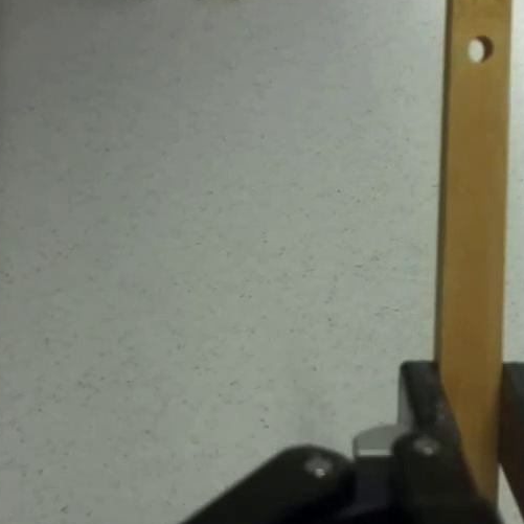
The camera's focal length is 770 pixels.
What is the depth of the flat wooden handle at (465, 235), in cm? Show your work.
True span ~ 1.4 cm
Opposite edges: (438, 235), (505, 237)
Span in pixels = sqrt((505 - 438)**2 + (237 - 235)**2) = 67 px
Distance = focal length * true span / span in pixels = 770 * 1.4 / 67 = 16.1 cm
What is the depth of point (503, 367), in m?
0.161
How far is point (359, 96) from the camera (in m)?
0.452
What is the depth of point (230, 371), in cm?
37.8
